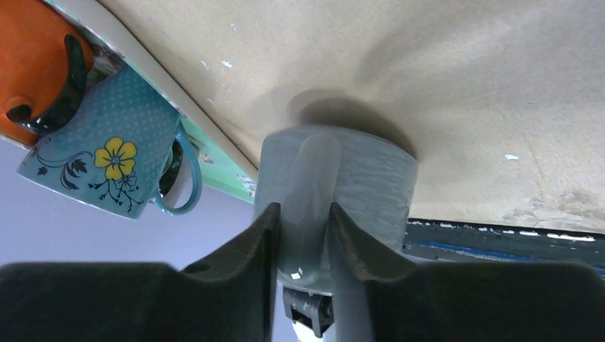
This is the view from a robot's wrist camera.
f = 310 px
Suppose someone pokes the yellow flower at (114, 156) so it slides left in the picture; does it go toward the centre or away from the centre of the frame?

Away from the centre.

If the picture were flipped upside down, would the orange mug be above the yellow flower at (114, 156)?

No.

